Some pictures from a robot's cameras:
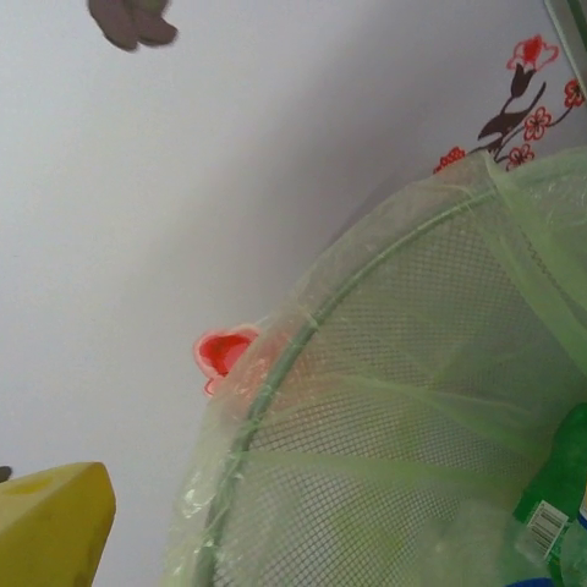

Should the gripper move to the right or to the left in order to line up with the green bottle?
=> right
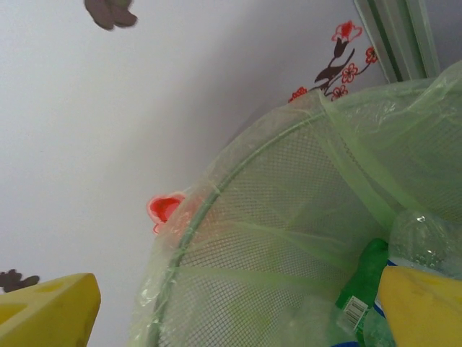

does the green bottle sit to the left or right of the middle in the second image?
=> right
